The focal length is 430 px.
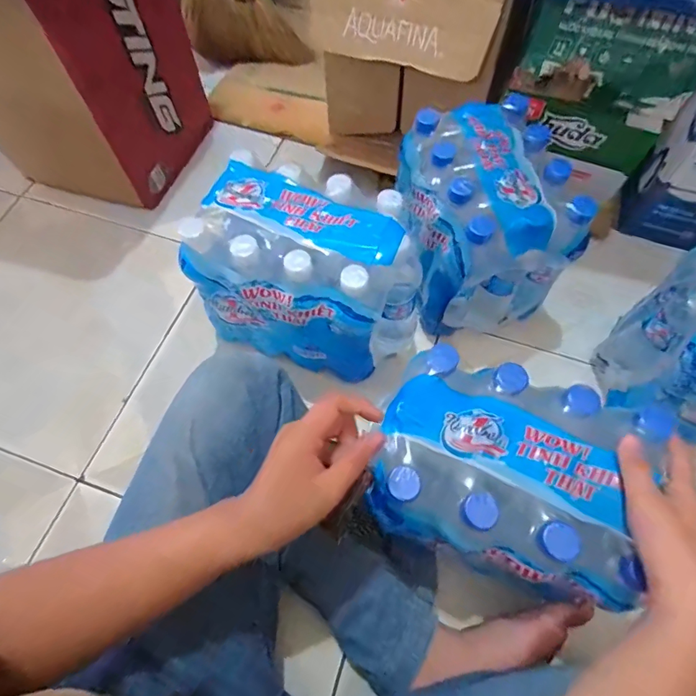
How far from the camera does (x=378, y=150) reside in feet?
2.896

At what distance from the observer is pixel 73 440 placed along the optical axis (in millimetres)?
725

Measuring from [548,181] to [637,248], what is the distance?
0.406 meters

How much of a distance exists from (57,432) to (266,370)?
1.521ft

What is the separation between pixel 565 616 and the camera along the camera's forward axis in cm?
45.0

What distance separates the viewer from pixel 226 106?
0.853 metres

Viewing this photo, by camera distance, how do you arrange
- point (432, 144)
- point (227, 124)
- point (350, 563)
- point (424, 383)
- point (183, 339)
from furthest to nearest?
point (227, 124) > point (183, 339) > point (432, 144) > point (350, 563) > point (424, 383)

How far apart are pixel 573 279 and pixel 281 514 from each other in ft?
2.646

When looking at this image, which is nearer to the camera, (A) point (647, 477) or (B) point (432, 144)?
(A) point (647, 477)

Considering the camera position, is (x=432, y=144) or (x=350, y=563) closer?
(x=350, y=563)

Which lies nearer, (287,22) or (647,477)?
(647,477)

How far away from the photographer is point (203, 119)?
0.835m

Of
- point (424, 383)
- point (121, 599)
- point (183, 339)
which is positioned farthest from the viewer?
point (183, 339)

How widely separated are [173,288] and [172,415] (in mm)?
389

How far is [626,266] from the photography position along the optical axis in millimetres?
808

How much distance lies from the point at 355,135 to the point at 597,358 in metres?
0.612

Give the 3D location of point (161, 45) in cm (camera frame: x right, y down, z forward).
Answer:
(-29.6, -48.0, 67.9)

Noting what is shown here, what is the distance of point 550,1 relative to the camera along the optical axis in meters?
0.571

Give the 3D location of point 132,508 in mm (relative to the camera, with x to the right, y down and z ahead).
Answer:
(-221, 164, 440)

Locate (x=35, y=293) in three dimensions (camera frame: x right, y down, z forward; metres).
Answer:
(-0.516, -0.091, 0.709)

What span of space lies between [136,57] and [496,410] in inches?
28.14

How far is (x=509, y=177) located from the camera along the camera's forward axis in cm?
51.4

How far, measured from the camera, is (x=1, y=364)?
26.70 inches
